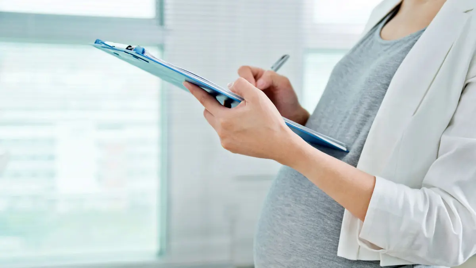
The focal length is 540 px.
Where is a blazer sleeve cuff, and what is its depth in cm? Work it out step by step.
Position in the image: (384, 219)
Edges: (380, 253), (388, 180)
Size in the image = sqrt((388 - 380)^2 + (253 - 180)^2) = 73 px
Physical size ≈ 8.2 cm
Depth = focal length * physical size / size in the image = 540 * 8.2 / 73 = 60.7 cm
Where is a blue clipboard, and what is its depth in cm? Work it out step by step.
Position in the image: (206, 85)
Edges: (95, 41), (345, 149)
Size in the image = sqrt((345 - 95)^2 + (149 - 41)^2) = 272 px
Physical size ≈ 31.5 cm
Depth = focal length * physical size / size in the image = 540 * 31.5 / 272 = 62.5 cm
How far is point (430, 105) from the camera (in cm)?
63.4
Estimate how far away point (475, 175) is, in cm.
59.2
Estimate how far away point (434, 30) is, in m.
0.652
